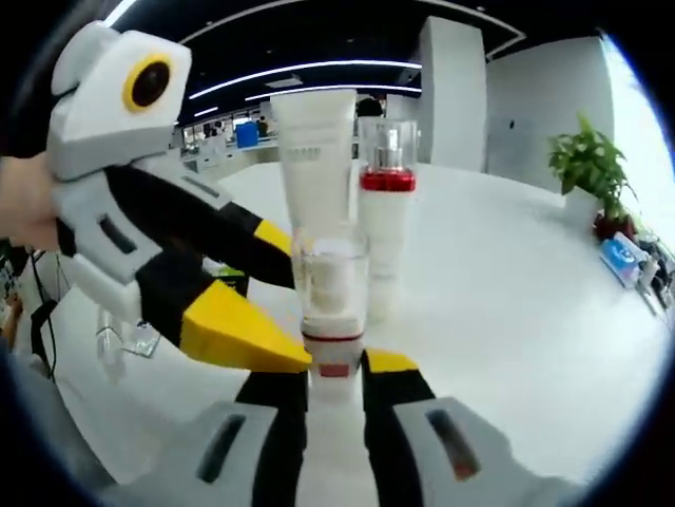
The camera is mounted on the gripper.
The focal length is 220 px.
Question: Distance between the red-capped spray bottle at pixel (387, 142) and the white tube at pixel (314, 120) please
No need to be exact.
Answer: 5 centimeters.

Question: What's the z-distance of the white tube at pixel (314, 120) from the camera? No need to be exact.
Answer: 13 centimeters.

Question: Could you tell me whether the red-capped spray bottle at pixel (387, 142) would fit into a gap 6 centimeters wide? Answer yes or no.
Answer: Yes.

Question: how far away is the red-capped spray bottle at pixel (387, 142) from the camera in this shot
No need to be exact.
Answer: 13 centimeters.

